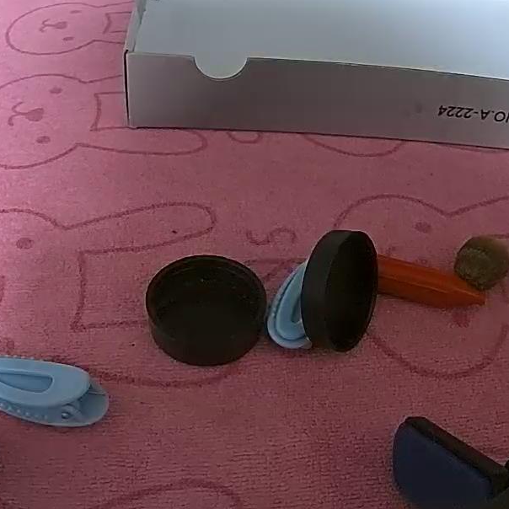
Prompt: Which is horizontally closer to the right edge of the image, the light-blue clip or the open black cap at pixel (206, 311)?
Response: the light-blue clip

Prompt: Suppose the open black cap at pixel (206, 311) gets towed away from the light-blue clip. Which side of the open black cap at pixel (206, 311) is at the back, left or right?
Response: right

